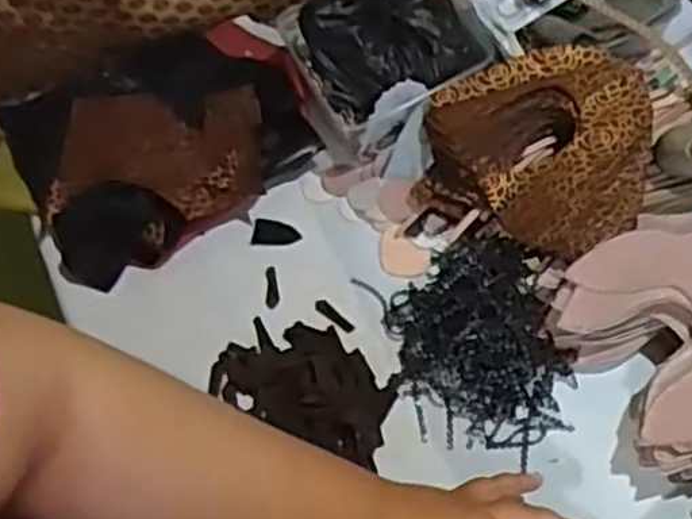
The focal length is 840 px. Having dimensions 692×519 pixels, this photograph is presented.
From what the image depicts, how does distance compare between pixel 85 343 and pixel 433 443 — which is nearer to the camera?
pixel 85 343

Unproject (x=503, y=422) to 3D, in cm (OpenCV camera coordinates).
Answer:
(12.3, 12.7, 65.2)

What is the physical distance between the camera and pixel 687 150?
67.9 cm

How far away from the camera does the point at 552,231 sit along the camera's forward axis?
65.9 cm

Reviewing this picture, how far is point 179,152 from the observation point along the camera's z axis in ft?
2.580

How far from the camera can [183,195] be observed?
0.746 m

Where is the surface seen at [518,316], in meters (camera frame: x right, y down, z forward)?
(0.139, 0.046, 0.672)

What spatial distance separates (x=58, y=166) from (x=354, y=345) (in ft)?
1.177

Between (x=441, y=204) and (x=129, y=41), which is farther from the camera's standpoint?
(x=129, y=41)

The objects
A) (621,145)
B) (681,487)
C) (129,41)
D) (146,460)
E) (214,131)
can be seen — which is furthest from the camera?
(129,41)

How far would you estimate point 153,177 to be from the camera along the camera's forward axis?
0.787m

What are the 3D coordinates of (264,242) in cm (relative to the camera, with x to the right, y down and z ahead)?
(-7.3, -1.5, 76.1)

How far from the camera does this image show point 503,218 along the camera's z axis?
68.8cm

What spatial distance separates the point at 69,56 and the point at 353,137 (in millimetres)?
321

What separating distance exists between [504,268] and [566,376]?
10.0cm

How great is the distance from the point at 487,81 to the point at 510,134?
0.182 ft

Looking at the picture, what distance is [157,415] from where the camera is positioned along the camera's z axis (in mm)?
457

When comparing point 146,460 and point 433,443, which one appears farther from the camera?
point 433,443

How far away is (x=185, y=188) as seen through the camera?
752mm

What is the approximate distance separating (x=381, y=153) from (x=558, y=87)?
0.169m

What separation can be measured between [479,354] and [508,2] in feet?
1.234

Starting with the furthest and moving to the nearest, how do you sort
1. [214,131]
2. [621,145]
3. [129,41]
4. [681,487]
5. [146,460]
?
1. [129,41]
2. [214,131]
3. [621,145]
4. [681,487]
5. [146,460]

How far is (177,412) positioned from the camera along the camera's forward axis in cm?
46.7
